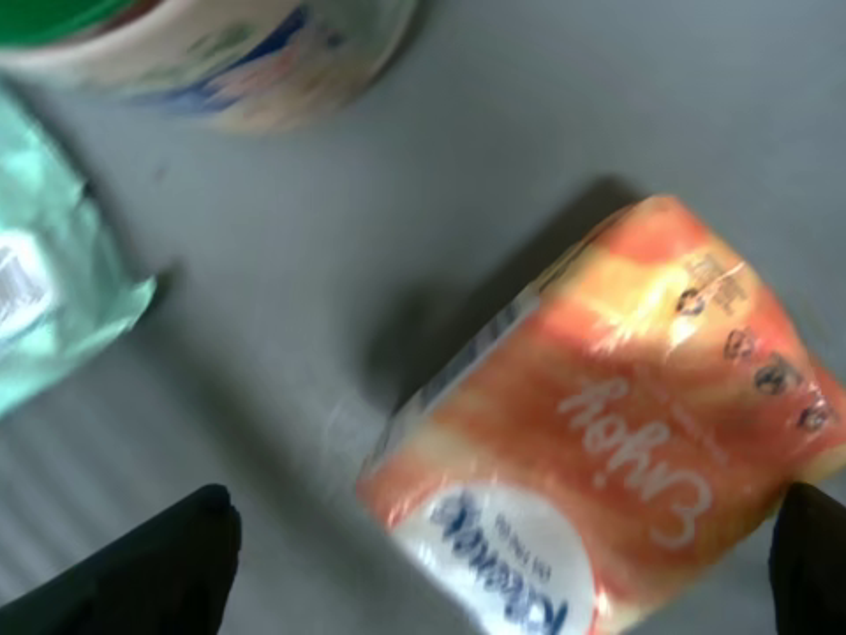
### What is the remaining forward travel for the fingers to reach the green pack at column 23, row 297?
roughly 2.9 cm

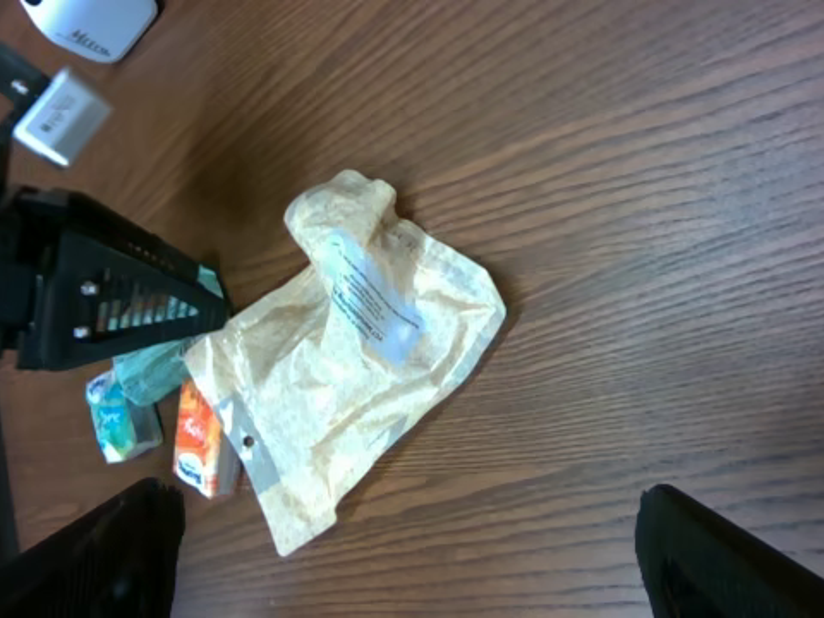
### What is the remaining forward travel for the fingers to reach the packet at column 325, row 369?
roughly 19.9 cm

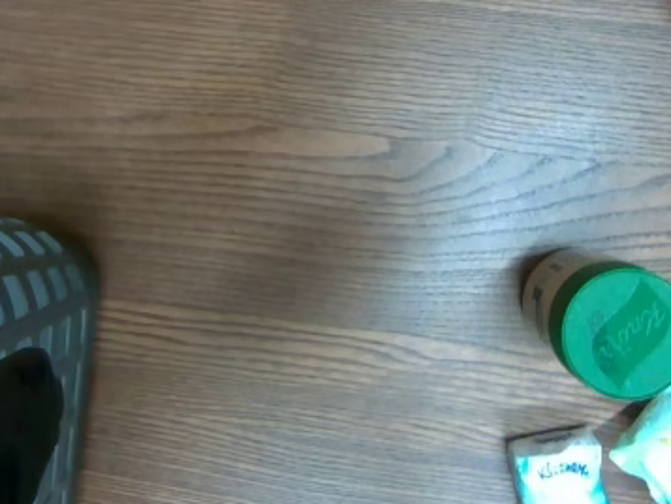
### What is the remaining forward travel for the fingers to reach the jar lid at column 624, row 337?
roughly 16.0 cm

